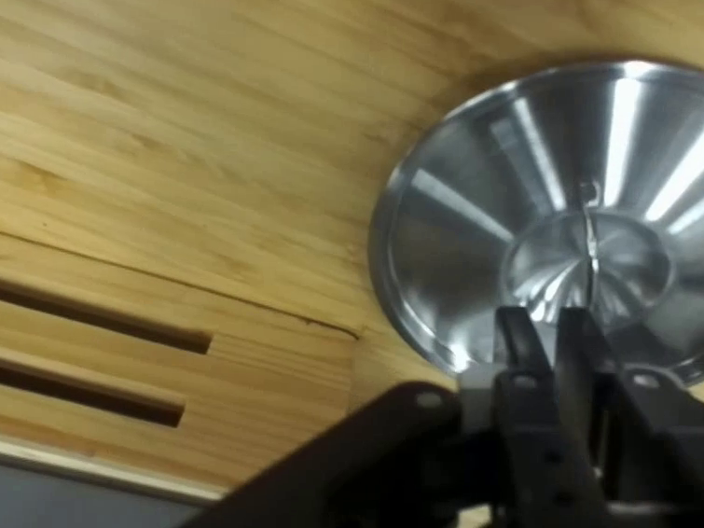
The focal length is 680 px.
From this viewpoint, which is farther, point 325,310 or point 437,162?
point 325,310

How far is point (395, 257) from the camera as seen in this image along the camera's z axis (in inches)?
7.79

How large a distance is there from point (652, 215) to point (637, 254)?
1.3cm

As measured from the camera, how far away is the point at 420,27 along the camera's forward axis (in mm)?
155

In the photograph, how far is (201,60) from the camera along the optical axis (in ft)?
0.564

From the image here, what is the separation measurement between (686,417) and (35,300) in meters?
0.181

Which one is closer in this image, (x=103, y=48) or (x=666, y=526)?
(x=666, y=526)

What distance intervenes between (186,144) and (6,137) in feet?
0.166

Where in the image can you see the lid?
(639,167)

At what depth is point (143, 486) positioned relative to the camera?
0.177m

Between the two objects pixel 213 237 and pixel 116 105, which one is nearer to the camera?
pixel 116 105

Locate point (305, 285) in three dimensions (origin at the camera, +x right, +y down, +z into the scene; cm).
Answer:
(-1.4, 0.7, 21.8)

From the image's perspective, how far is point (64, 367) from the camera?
19.6 cm

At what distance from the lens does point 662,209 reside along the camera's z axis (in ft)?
0.552

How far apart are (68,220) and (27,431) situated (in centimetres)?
6.6

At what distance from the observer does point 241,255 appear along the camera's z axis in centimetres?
21.4

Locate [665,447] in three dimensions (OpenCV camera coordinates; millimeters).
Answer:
(46, 27, 97)

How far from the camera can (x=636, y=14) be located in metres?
0.143
